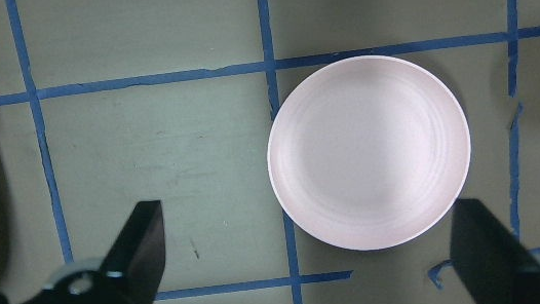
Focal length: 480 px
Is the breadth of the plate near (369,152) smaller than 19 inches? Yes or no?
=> Yes.
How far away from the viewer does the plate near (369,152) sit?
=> 0.492 metres.
